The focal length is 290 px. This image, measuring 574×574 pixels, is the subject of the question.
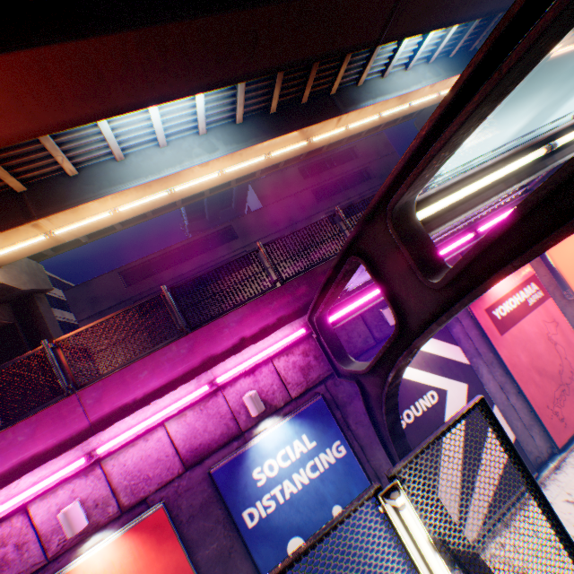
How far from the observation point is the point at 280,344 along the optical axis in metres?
6.11

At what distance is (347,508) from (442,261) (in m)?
2.17

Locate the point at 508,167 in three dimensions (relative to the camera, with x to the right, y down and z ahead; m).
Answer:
(2.40, -1.30, 3.12)

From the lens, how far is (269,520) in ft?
18.0

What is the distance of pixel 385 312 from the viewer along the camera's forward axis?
22.2 feet

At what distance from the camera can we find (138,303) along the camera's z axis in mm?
6582

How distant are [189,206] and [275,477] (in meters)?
48.5

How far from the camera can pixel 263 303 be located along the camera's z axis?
658 centimetres

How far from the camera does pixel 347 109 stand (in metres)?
14.5

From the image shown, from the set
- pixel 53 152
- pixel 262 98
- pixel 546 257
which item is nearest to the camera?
pixel 546 257

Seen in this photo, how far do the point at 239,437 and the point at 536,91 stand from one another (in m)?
39.0

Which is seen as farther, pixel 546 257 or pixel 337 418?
pixel 546 257

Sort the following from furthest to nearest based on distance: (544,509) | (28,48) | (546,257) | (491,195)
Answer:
1. (546,257)
2. (28,48)
3. (491,195)
4. (544,509)

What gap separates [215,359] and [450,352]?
567cm

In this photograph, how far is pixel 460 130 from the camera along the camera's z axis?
1.72m

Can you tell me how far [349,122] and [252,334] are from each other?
13.9 m

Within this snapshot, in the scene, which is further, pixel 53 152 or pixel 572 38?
pixel 572 38

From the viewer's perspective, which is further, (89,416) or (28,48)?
(28,48)

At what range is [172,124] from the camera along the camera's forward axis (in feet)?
37.6

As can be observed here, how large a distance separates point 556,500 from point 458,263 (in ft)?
26.2

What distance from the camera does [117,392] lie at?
558cm

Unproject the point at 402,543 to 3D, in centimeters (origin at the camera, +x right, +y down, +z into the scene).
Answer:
(90, 200, 225)

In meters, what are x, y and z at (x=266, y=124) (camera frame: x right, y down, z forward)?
(-0.94, -7.55, 13.30)
